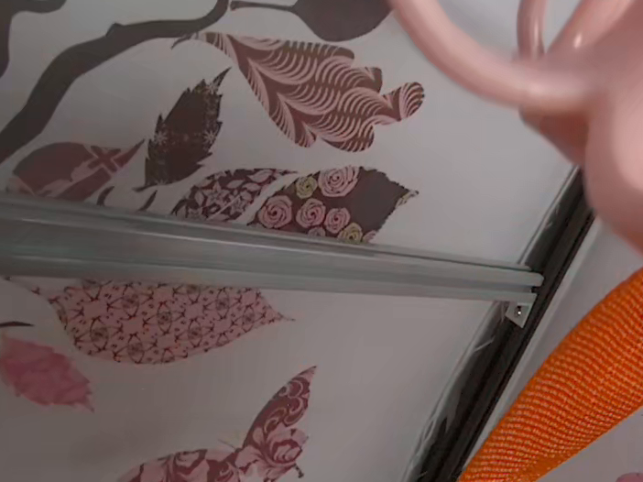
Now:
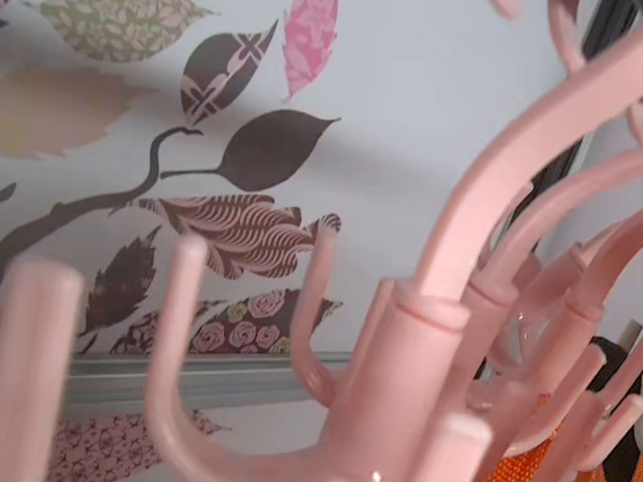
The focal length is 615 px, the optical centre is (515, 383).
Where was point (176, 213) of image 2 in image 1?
[246, 55]
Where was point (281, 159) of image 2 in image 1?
[364, 6]
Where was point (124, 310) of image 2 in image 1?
[186, 166]
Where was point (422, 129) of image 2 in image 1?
out of view
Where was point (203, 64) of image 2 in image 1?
out of view
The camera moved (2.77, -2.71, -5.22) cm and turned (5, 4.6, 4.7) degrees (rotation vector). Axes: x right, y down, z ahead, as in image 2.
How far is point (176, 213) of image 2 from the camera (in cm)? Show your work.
In image 1: (246, 55)
Lens distortion: small, but non-square pixels can throw off triangulation
Depth ≈ 41.4 cm
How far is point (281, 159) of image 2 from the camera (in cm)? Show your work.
In image 1: (364, 6)
Lens distortion: small, but non-square pixels can throw off triangulation
Depth ≈ 45.4 cm
